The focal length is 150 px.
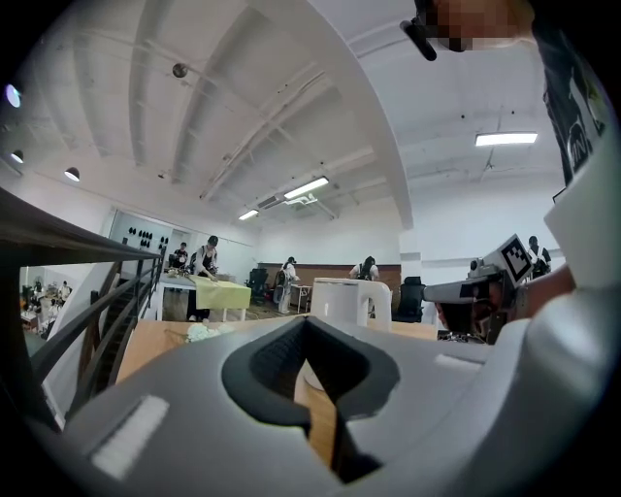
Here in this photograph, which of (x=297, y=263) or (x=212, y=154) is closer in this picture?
(x=212, y=154)

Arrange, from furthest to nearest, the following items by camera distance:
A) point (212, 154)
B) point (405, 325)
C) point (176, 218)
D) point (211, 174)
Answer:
1. point (176, 218)
2. point (211, 174)
3. point (212, 154)
4. point (405, 325)

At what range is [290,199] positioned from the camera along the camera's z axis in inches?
146.01

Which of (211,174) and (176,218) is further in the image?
(176,218)

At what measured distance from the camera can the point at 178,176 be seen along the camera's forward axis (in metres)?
3.835

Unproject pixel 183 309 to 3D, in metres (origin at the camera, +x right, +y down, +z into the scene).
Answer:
(-3.050, 1.544, 2.796)

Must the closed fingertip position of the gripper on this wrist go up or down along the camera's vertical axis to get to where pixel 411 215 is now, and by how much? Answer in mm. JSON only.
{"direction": "up", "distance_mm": 620}

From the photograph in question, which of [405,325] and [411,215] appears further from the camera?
[411,215]

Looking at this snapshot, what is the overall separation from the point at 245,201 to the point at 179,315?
14.550 ft

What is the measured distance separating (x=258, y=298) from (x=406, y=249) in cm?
453.4

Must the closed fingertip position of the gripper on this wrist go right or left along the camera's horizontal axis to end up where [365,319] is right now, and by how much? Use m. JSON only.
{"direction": "right", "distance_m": 0.124}

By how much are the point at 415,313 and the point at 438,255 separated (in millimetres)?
1370

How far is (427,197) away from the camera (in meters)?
2.927

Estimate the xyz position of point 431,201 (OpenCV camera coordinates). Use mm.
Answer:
(2993, -1098, 2858)

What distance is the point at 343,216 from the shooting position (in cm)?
446.8

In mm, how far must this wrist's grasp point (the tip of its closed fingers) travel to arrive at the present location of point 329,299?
248

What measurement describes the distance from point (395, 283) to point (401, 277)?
270 millimetres

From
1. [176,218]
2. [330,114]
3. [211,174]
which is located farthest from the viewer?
[176,218]

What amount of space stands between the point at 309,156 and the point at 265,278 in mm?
3736

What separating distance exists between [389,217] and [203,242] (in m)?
6.786

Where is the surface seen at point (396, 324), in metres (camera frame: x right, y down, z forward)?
(0.622, 0.552, 0.868)

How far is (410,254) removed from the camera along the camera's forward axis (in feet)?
9.379

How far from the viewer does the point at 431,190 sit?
9.416 ft

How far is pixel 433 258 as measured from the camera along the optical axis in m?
2.676

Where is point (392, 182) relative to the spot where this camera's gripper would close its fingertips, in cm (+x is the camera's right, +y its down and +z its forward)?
(105.8, -87.0, 150.2)

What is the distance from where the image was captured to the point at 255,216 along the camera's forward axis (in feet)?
19.860

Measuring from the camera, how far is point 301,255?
515.1 centimetres
